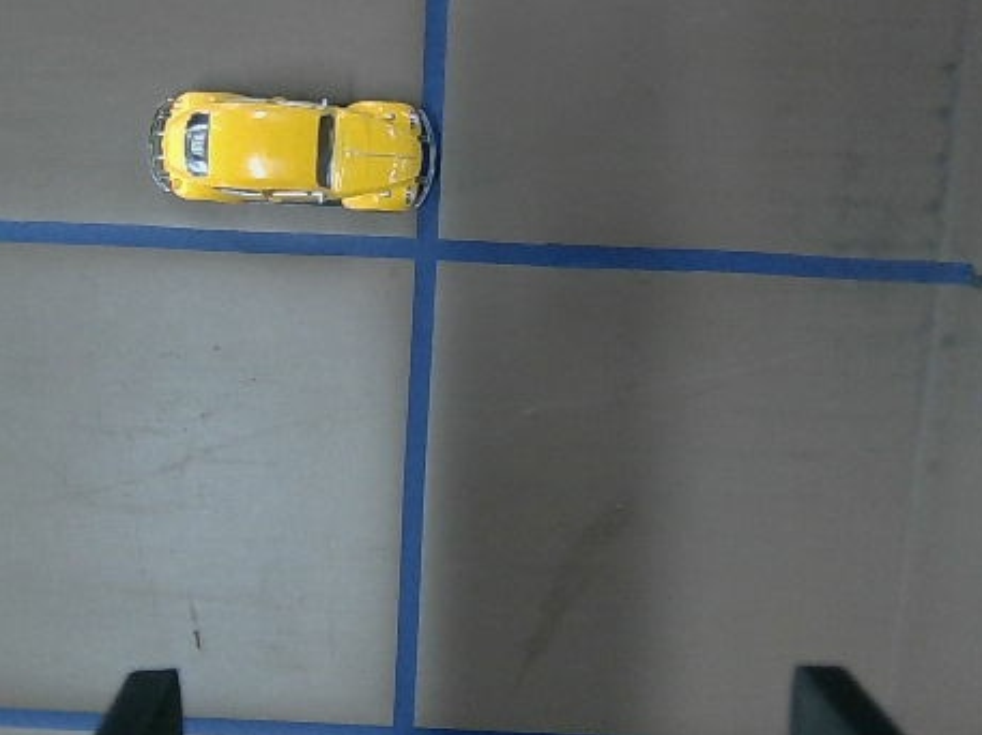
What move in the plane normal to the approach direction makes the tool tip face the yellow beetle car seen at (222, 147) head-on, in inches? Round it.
I'd say 4 inches to the left and 4 inches up.

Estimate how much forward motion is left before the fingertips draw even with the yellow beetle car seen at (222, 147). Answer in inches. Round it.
Around 11 inches to go.

